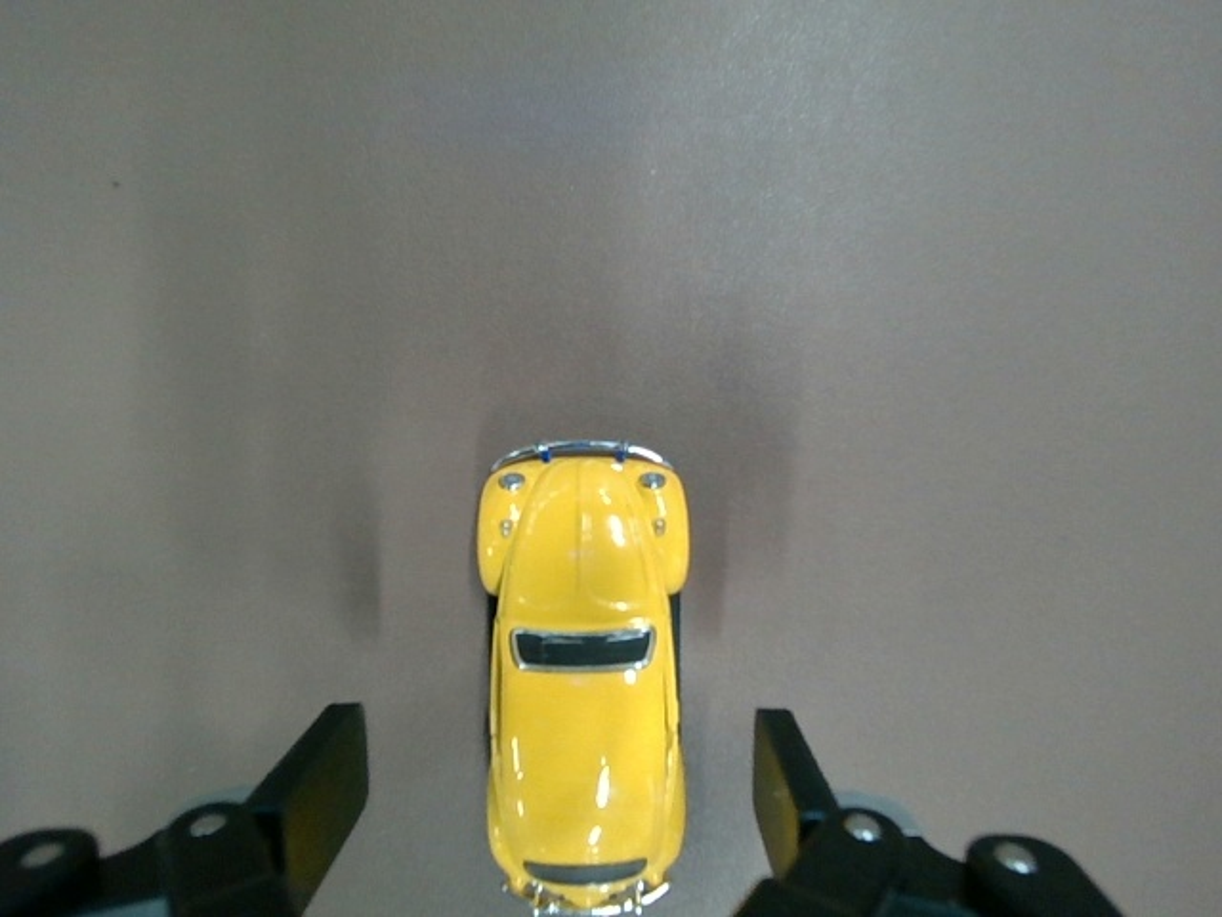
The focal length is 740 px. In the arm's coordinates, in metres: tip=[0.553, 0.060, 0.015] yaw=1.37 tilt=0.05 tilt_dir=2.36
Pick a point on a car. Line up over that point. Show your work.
Car: at (583, 650)
Going straight down, the gripper lands at: (567, 730)
Error right in the image ~ 0.004 m
Error up in the image ~ 0.022 m
Image right, in the arm's axes = (cos(yaw), sin(yaw)) = (cos(1.37), sin(1.37)) = (0.199, 0.980)
Image up, in the arm's axes = (-sin(yaw), cos(yaw)) = (-0.980, 0.199)
Move = error right * image right + error up * image up = 0.004 * (0.199, 0.980) + 0.022 * (-0.980, 0.199) = (-0.021, 0.008) m
Goal = tip + move = (0.553, 0.060) + (-0.021, 0.008) = (0.532, 0.068) m
Distance to move = sqrt((-0.021)**2 + 0.008**2) = 0.022 m
Lined up to begin with (within 0.02 m)? 0.022 >= 0.02, so no
